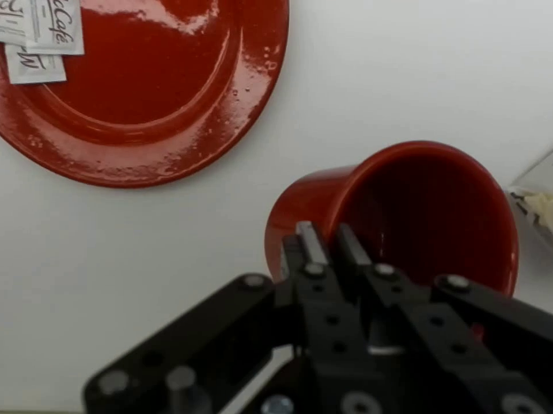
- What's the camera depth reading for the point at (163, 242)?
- 39.3 cm.
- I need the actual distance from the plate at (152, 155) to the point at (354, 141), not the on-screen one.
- 17.5 cm.
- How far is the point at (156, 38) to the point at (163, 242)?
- 18.0 cm.
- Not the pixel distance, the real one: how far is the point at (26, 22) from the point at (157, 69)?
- 10.5 cm.
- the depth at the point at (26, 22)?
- 31.9 cm.
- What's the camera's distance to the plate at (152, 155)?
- 35.5 cm.
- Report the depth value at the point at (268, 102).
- 35.7 cm.
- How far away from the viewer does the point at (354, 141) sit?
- 37.4 cm.
